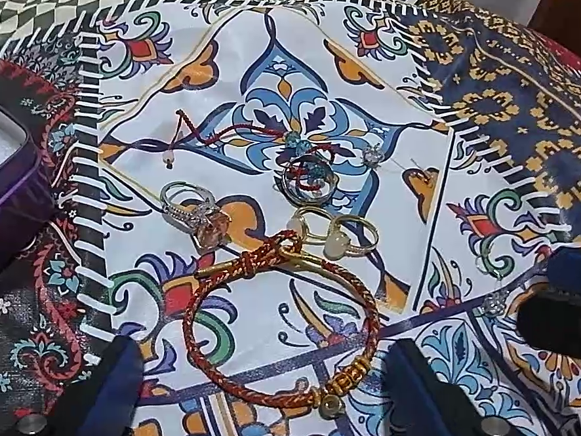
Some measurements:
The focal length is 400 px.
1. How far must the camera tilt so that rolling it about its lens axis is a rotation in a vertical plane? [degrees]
47
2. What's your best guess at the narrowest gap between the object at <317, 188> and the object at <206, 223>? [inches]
1.0
